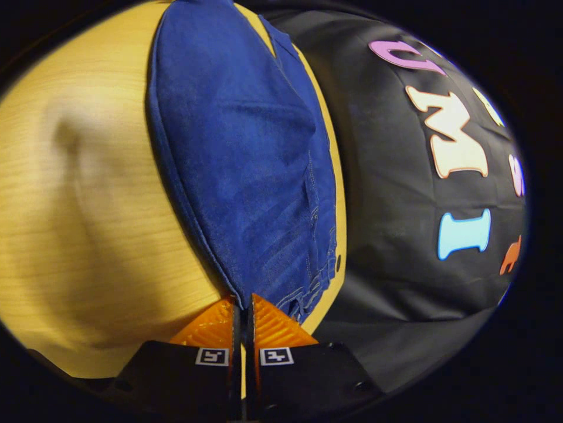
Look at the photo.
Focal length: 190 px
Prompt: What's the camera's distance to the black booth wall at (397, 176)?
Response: Around 50.7 centimeters

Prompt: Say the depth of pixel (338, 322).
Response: Around 65.2 centimeters

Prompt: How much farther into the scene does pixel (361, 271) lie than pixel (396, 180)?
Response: Around 12.8 centimeters

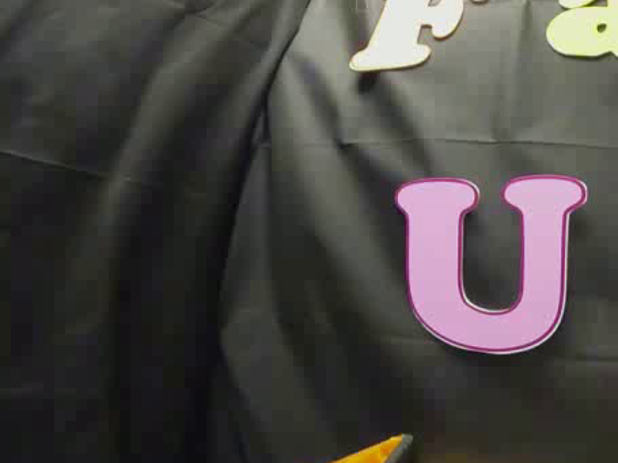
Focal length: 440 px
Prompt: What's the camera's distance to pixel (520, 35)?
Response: Around 57.8 centimeters

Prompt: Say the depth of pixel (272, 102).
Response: Around 83.4 centimeters

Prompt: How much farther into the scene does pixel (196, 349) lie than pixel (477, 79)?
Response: Around 19.4 centimeters

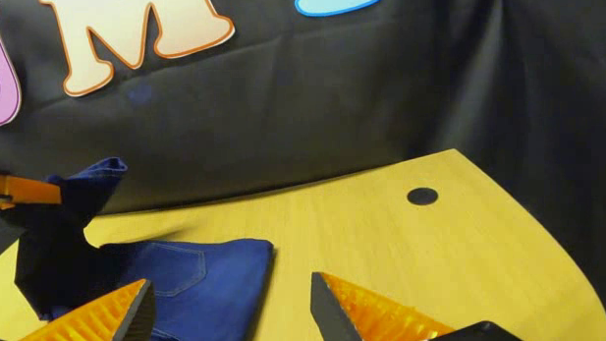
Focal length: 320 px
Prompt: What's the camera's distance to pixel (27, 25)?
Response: Around 40.5 centimeters

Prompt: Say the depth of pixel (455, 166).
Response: Around 58.3 centimeters

